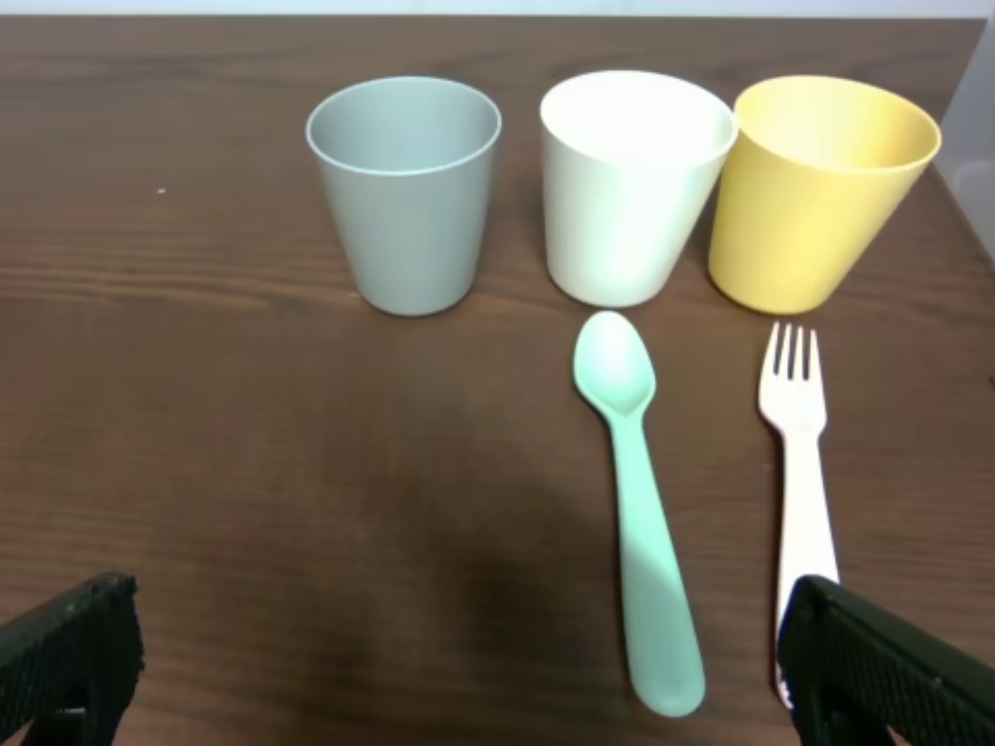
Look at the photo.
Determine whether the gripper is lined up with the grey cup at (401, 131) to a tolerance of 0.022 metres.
nope
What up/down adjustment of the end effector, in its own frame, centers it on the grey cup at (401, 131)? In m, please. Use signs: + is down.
-0.037
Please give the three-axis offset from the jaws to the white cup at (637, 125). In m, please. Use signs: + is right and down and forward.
[0.085, -0.040, 0.253]
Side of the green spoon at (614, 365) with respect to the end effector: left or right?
right
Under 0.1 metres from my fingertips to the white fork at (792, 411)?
nope
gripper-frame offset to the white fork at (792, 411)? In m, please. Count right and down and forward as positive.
[0.138, 0.059, 0.164]
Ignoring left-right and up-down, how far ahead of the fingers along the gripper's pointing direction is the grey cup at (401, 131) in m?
0.248
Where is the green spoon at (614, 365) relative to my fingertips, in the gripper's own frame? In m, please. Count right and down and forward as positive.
[0.069, 0.048, 0.184]
